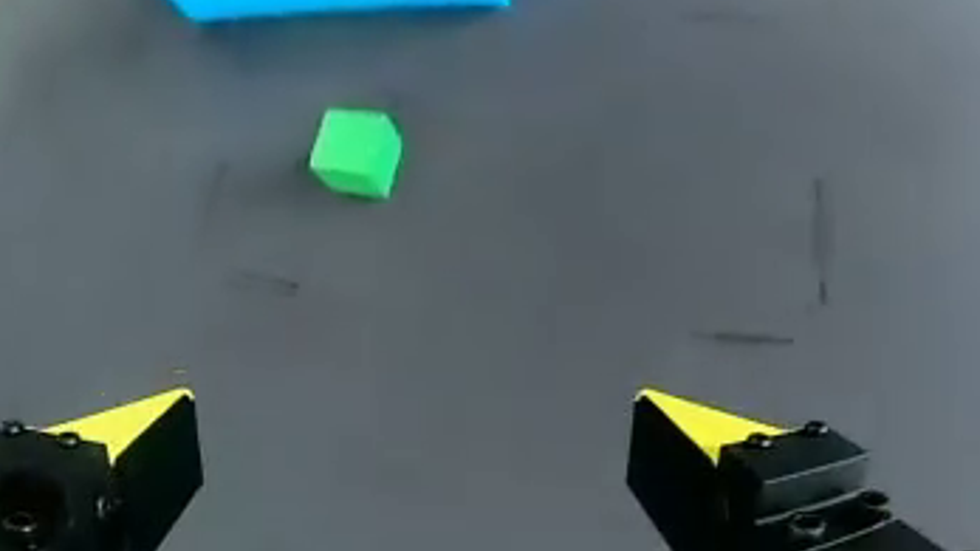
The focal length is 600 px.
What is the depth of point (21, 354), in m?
0.309
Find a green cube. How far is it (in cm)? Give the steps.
Pixel: (357, 156)
Edges: (314, 141), (399, 162)
Apparent span = √((399 - 314)² + (162 - 141)²) = 88 px
Actual span ≈ 4.1 cm
Depth = focal length × actual span / apparent span = 600 × 4.1 / 88 = 28.0 cm
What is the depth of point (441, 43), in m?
0.314
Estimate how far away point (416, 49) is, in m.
0.317
